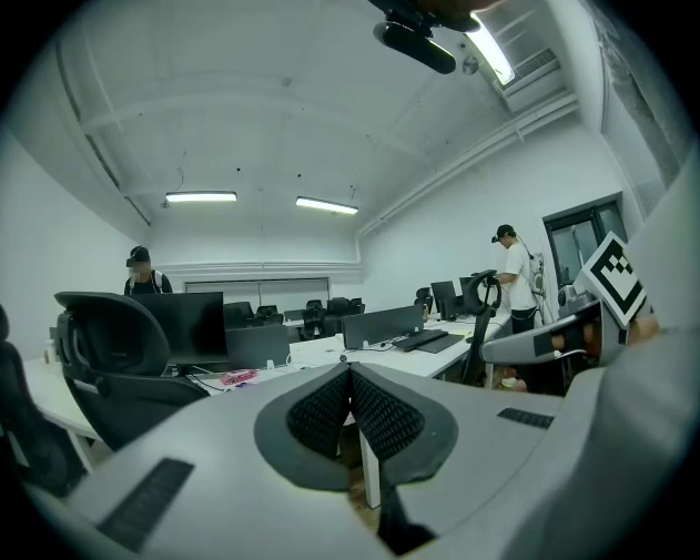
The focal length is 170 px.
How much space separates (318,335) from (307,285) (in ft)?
5.140

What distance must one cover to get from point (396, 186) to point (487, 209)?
198.7 centimetres

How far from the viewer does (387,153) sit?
96.93 inches

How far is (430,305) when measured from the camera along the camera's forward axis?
101.80 inches

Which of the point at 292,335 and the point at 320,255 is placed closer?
the point at 292,335

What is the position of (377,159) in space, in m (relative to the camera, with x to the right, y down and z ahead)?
(0.499, -2.155, 2.583)

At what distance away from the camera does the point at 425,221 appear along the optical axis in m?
2.916

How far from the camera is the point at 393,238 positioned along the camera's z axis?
3652 mm

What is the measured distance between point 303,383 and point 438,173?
125.37 inches

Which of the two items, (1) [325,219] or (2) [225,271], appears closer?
(2) [225,271]

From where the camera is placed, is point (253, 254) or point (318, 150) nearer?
point (318, 150)

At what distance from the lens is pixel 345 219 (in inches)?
173.92

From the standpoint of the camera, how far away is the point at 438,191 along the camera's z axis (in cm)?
262.8

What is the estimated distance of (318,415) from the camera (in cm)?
6.7

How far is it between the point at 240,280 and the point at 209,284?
2.565ft

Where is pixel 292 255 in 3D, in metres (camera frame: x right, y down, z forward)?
(-1.339, -0.570, 3.735)

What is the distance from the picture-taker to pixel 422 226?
2.983m
